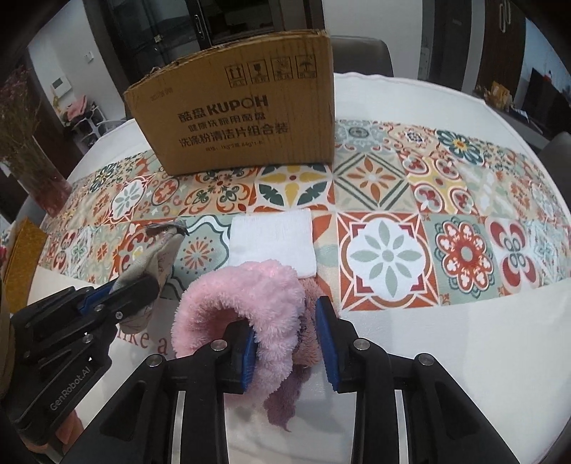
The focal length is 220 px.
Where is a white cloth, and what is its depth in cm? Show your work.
Pixel: (260, 237)
Endpoints: (229, 250), (312, 242)
Size in pixels = √((312 - 229)² + (250 - 242)²) = 83 px
True size ≈ 7.9 cm
Depth = focal length × true size / size in pixels = 220 × 7.9 / 83 = 20.9 cm
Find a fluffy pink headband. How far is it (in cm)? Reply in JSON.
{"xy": [266, 293], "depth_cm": 9.4}
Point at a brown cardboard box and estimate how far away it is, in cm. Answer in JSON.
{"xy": [250, 102], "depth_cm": 18.0}
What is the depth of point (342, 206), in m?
0.216
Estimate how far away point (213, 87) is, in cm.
16.4
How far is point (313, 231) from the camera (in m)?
0.205
